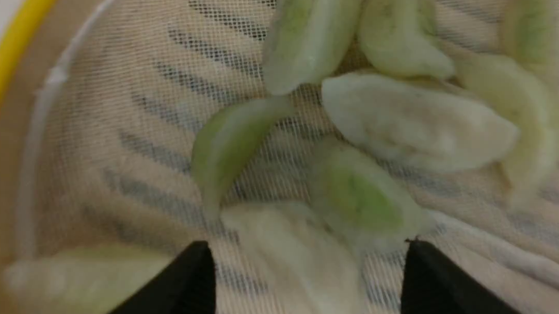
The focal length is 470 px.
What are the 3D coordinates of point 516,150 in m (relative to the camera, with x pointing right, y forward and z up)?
(0.082, 0.159, 0.002)

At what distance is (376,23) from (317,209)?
0.06 meters

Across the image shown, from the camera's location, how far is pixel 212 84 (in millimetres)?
154

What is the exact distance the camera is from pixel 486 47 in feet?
0.54

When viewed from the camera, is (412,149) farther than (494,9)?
No

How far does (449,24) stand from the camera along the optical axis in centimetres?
16.3

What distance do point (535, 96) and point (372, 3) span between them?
0.221ft

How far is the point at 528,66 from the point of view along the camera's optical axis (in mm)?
164

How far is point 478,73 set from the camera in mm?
161

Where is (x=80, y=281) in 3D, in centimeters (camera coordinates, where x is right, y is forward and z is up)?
(-5.5, 13.2, -3.4)

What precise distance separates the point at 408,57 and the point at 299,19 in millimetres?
37

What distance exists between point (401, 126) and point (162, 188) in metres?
0.08

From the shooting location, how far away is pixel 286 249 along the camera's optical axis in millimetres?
147

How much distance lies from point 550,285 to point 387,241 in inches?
2.29

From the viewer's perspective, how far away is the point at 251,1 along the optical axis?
0.510 ft

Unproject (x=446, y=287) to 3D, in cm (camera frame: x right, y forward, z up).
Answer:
(3.2, 8.9, -2.5)

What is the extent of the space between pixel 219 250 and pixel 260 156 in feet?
0.11

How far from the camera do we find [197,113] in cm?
15.3

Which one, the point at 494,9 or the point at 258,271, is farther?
the point at 494,9

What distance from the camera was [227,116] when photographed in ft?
0.48
